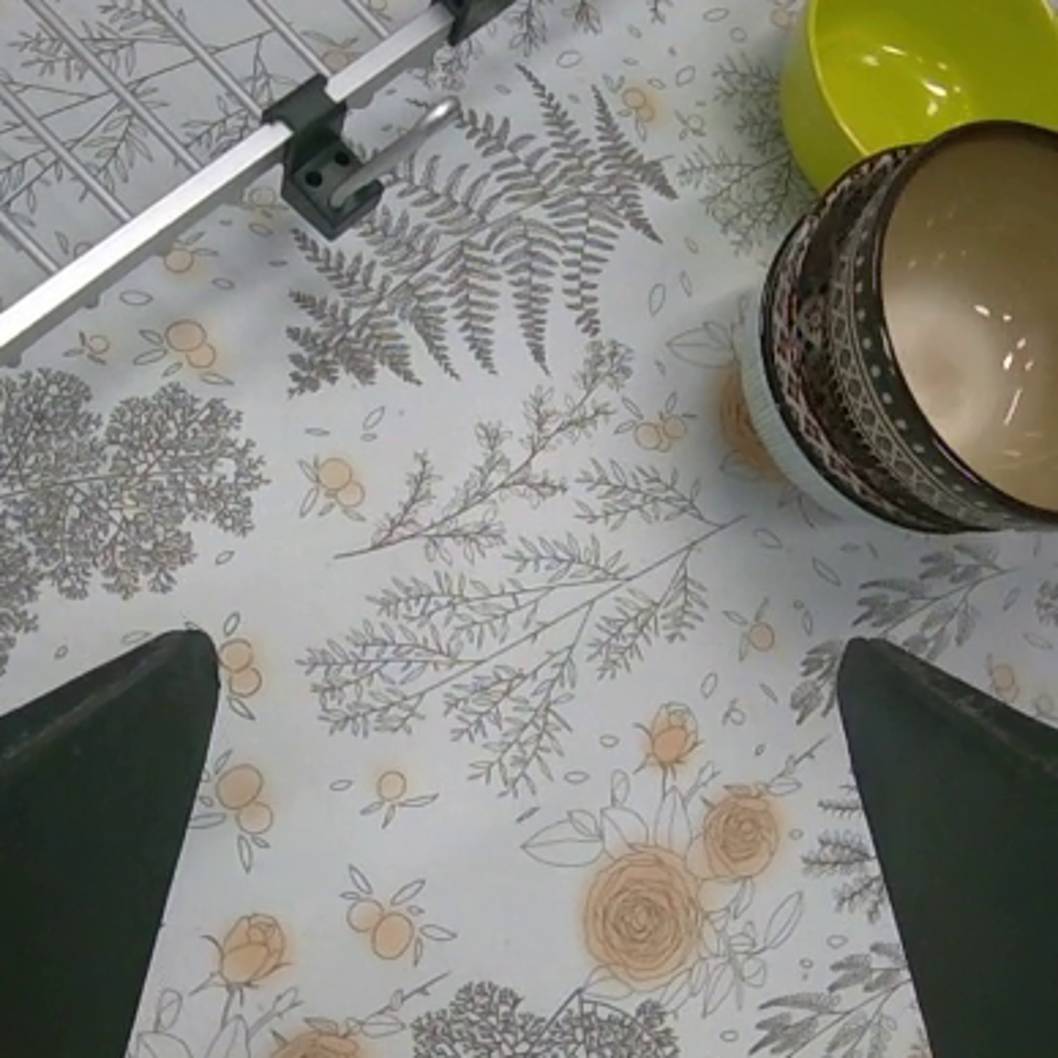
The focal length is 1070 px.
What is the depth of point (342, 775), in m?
0.308
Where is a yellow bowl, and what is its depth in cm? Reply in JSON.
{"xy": [928, 34], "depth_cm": 40.4}
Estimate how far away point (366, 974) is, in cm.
29.9
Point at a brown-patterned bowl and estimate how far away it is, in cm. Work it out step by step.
Pixel: (1026, 394)
Edges: (1018, 126), (1018, 527)
Size in pixels = 527 - 126 = 401 px
Actual size ≈ 11.0 cm
Distance = focal length * actual size / size in pixels = 1070 * 11.0 / 401 = 29.4 cm
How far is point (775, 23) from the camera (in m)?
0.408
